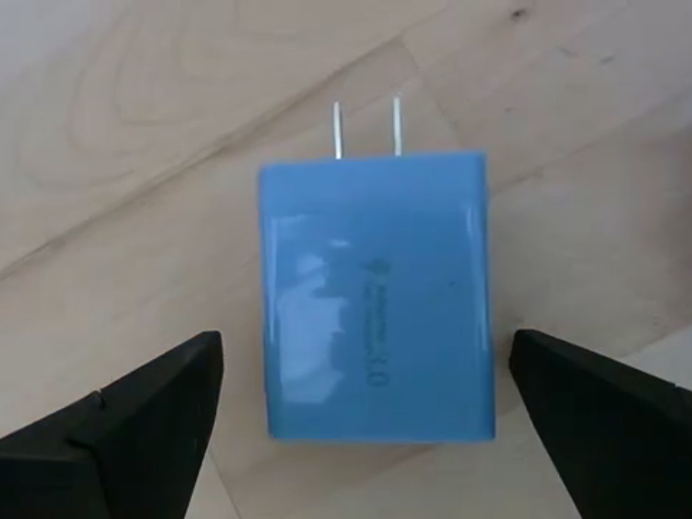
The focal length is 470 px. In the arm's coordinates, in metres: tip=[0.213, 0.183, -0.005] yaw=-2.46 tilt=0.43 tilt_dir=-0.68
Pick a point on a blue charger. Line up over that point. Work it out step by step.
Blue charger: at (372, 222)
Where the gripper would land: (367, 345)
Offset right in the picture ≈ 0.002 m
Offset up in the picture ≈ 0.026 m
Picture right, in the arm's axes = (cos(yaw), sin(yaw)) = (cos(-2.46), sin(-2.46)) = (-0.777, -0.630)
Picture up, in the arm's axes = (-sin(yaw), cos(yaw)) = (0.630, -0.777)
Move = offset right × picture right + offset up × picture up = 0.002 × (-0.777, -0.630) + 0.026 × (0.630, -0.777) = (0.015, -0.021) m
Goal = tip + move = (0.213, 0.183) + (0.015, -0.021) = (0.228, 0.162) m
Length of the move = √(0.015² + (-0.021)²) = 0.026 m
Lined up already (within 0.02 m)? 0.026 ≥ 0.02, so no
